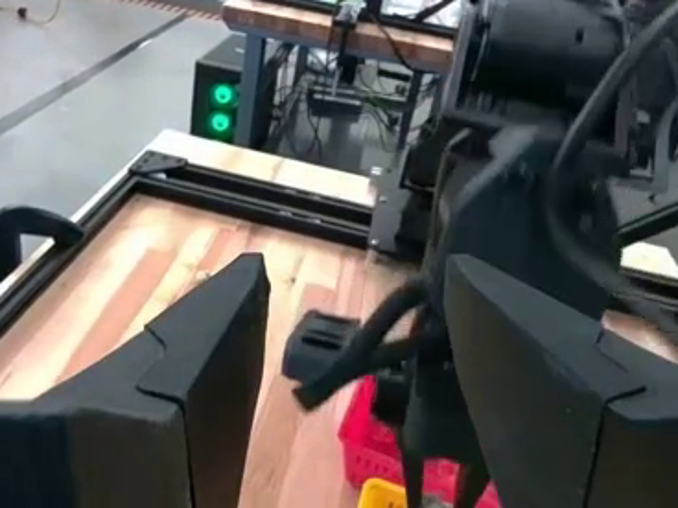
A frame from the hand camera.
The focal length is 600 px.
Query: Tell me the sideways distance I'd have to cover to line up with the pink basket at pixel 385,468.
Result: Right by 43 mm.
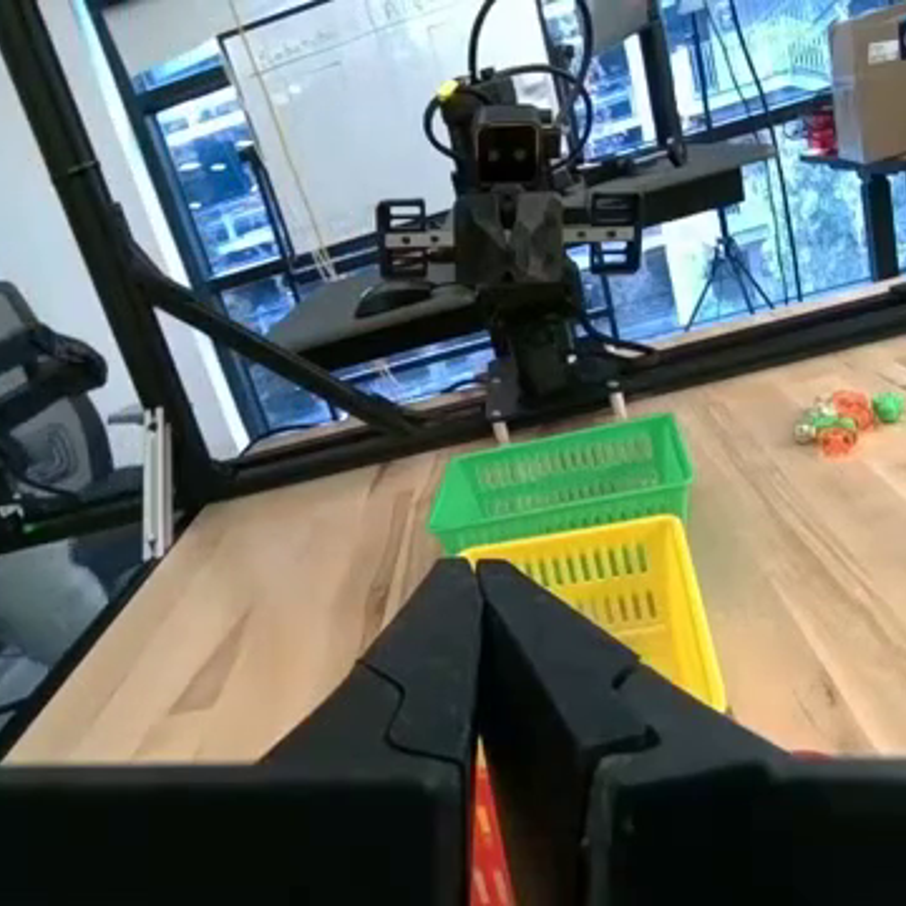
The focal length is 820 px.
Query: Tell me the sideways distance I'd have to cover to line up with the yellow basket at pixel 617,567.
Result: Right by 95 mm.
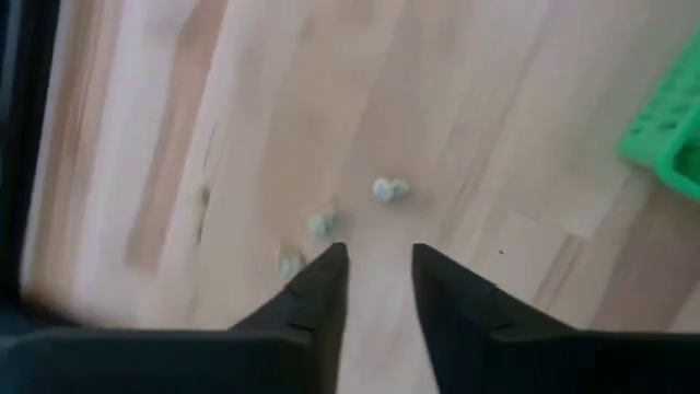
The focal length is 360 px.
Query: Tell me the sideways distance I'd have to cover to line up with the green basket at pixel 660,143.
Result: Right by 98 mm.
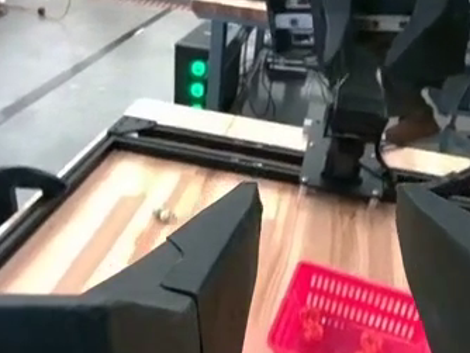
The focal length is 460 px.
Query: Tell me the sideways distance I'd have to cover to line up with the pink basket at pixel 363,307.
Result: Right by 64 mm.
